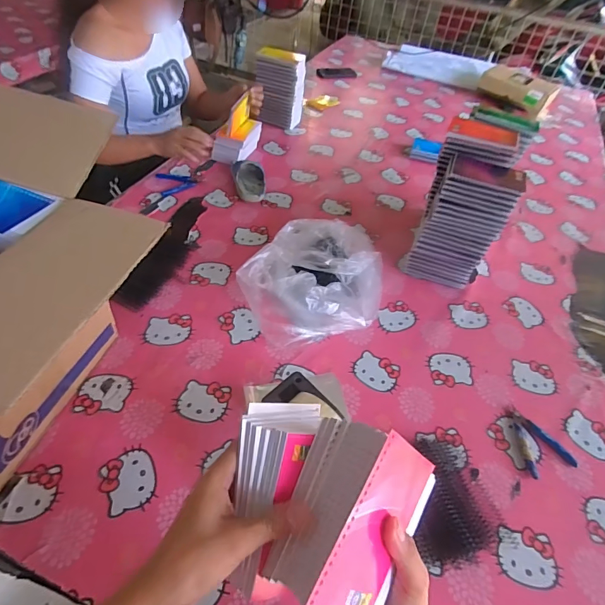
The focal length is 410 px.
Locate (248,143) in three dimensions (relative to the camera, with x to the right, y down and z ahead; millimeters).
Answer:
(-157, -462, 1190)

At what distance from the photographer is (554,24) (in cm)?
205.6

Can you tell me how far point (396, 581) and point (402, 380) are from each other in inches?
17.19

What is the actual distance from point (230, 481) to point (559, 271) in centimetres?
101.0

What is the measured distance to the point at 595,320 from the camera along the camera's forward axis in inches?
35.44

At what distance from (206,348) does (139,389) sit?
0.13 meters

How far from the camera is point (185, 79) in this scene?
4.147 feet

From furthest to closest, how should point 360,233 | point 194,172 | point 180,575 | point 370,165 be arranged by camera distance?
1. point 370,165
2. point 194,172
3. point 360,233
4. point 180,575

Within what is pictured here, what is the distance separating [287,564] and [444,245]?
703 millimetres

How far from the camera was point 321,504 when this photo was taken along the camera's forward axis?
31.7 centimetres

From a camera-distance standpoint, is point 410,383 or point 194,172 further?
point 194,172

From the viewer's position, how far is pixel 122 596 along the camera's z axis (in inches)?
11.43

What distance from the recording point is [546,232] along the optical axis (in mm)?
1156

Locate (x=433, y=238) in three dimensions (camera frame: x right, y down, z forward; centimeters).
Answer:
(27.3, -13.4, 85.3)

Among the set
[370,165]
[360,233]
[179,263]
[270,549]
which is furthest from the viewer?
[370,165]

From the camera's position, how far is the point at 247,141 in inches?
46.39

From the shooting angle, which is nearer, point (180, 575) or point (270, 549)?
point (180, 575)

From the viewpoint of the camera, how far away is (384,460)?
0.30 meters

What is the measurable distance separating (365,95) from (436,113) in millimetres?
325

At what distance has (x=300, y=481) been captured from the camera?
0.33 metres

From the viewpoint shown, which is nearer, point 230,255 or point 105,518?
point 105,518

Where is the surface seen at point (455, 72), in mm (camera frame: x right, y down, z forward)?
(702, -1056, 1883)

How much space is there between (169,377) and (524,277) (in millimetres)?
840
